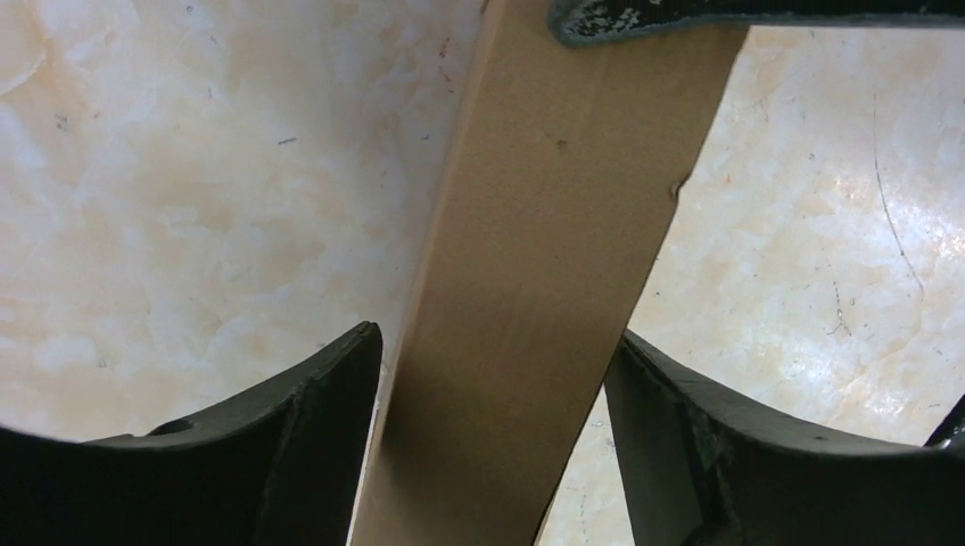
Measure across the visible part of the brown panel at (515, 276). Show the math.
Real size ≈ 4.7 cm
Edge pixels: (425, 252), (632, 308)
Size in the image = √((632 - 425)² + (308 - 252)²) = 214 px
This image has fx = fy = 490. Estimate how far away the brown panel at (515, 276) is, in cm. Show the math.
Depth = focal length × real size / size in the image = 490 × 4.7 / 214 = 10.8 cm
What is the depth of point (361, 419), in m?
0.128
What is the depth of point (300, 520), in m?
0.089
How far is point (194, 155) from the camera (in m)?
0.194
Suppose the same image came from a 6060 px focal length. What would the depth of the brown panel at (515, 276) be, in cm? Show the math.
Depth = focal length × real size / size in the image = 6060 × 4.7 / 214 = 133.1 cm
